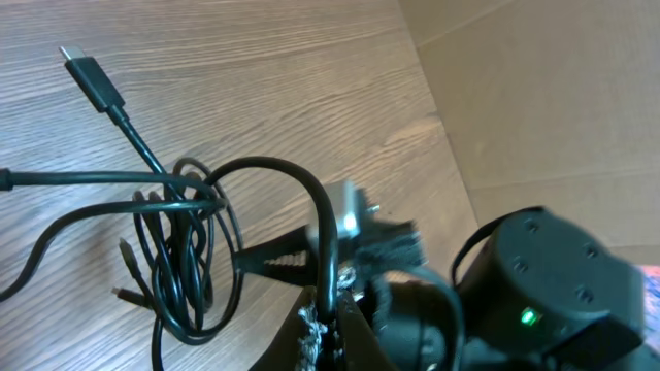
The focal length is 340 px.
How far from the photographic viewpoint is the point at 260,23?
0.505m

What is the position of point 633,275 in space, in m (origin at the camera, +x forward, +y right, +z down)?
(0.159, 0.145, 0.043)

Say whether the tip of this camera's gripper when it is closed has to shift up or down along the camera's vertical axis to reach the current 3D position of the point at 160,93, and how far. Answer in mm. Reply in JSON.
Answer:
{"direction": "up", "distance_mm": 143}

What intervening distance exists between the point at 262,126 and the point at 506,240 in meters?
0.382

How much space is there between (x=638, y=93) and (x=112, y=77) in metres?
0.821

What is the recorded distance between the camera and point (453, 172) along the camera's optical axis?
85.0cm

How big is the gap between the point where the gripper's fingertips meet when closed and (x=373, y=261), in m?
0.074

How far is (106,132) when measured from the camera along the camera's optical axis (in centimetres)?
34.9

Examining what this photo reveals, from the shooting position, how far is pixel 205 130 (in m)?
0.422

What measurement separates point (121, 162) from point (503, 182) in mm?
796

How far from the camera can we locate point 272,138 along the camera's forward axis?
49.0 cm

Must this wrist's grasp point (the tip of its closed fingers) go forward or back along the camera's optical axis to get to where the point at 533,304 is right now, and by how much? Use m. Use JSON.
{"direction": "forward", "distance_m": 0.057}

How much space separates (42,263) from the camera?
301 mm

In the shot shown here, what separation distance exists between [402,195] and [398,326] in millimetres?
498

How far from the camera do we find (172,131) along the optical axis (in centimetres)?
39.5

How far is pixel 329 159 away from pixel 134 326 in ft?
1.155

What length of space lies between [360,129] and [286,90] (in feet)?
0.555

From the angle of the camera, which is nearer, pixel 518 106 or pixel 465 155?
pixel 518 106

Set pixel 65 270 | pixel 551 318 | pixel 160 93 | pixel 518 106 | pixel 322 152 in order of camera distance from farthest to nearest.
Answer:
pixel 518 106
pixel 322 152
pixel 160 93
pixel 65 270
pixel 551 318

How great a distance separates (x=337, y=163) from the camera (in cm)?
57.3

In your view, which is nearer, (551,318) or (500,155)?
(551,318)

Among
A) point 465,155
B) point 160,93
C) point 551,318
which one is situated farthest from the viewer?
point 465,155

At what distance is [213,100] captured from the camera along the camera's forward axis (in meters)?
0.436

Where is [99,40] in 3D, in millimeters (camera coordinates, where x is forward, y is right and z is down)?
(356, -249, -157)

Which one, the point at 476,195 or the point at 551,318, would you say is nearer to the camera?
the point at 551,318

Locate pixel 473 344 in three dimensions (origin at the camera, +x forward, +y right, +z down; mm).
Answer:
(201, 86, 96)

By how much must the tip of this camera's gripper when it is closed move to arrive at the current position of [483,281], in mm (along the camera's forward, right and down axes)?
(80, 81, 17)
